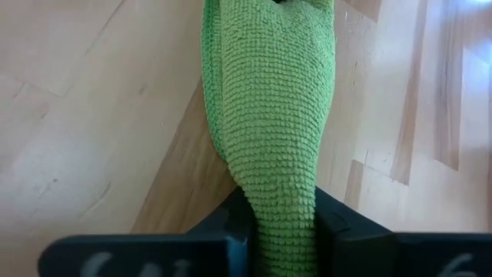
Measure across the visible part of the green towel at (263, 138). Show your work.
Real size ~ 4.1 cm
Opposite edges: (212, 138), (320, 138)
Apparent size = 320 - 212 = 108 px
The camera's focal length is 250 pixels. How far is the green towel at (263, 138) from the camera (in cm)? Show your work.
Depth = focal length * real size / apparent size = 250 * 4.1 / 108 = 9.5 cm
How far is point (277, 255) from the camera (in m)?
0.07
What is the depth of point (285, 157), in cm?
8.2
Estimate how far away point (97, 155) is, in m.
0.08
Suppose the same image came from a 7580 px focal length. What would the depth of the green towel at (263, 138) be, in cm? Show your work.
Depth = focal length * real size / apparent size = 7580 * 4.1 / 108 = 287.8 cm
